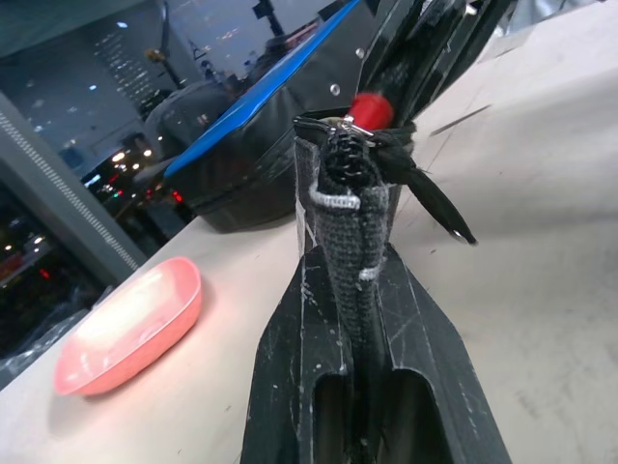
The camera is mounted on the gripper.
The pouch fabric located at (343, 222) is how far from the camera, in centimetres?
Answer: I'd estimate 6.1 centimetres.
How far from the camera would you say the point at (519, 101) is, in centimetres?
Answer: That's 37.5 centimetres.
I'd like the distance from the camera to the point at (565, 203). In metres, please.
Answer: Around 0.228 metres.
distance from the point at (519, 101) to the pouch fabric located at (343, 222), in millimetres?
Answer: Just about 397 millimetres.
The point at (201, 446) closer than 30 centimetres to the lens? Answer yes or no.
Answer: Yes
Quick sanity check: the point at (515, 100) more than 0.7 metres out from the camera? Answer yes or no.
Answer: No
